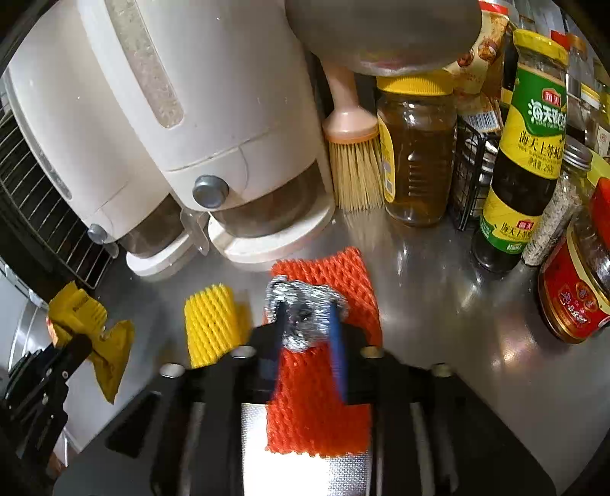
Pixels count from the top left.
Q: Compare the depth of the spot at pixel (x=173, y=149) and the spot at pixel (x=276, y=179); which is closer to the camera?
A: spot at pixel (x=173, y=149)
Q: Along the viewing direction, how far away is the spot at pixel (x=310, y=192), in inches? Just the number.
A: 8.7
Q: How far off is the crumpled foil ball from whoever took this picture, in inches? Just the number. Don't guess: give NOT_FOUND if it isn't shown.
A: 5.4
